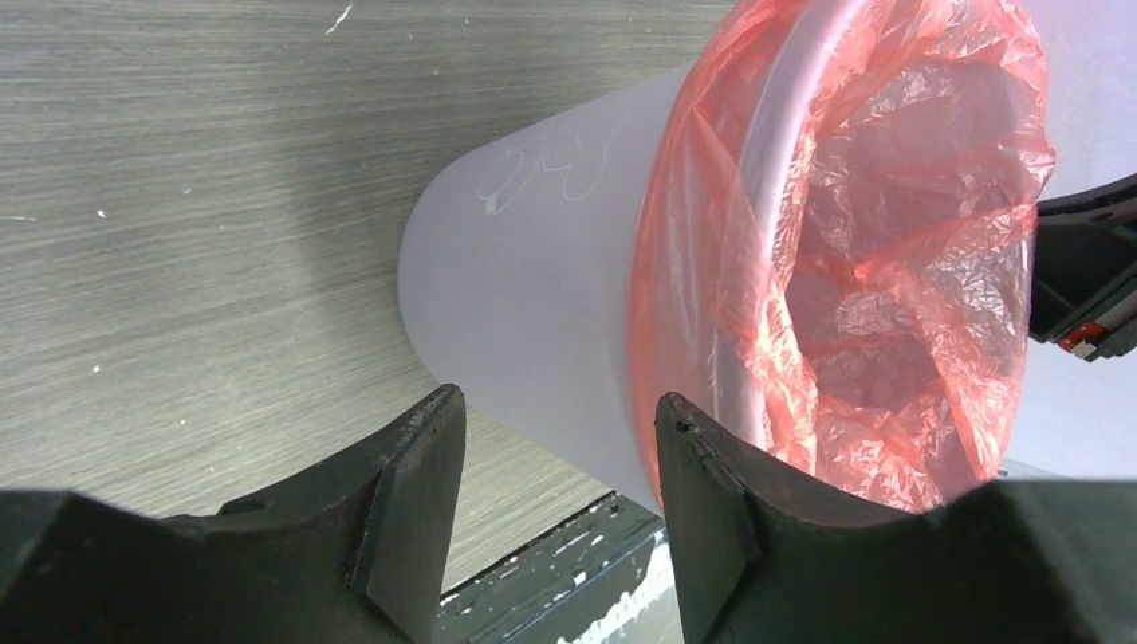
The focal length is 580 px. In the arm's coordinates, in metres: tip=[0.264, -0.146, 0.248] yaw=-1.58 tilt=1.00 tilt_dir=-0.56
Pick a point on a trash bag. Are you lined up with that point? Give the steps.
Trash bag: at (830, 285)
Going straight down, the gripper lands at: (305, 333)
Error right in the image ≈ 0.199 m
Error up in the image ≈ 0.028 m
Image right, in the arm's axes = (cos(yaw), sin(yaw)) = (cos(-1.58), sin(-1.58)) = (-0.009, -1.000)
Image up, in the arm's axes = (-sin(yaw), cos(yaw)) = (1.000, -0.009)
Move = error right × image right + error up × image up = 0.199 × (-0.009, -1.000) + 0.028 × (1.000, -0.009) = (0.026, -0.199) m
Goal = tip + move = (0.264, -0.146) + (0.026, -0.199) = (0.290, -0.345) m
Distance to move = √(0.026² + (-0.199)²) = 0.201 m
Lined up (within 0.02 m)? 0.201 ≥ 0.02, so no
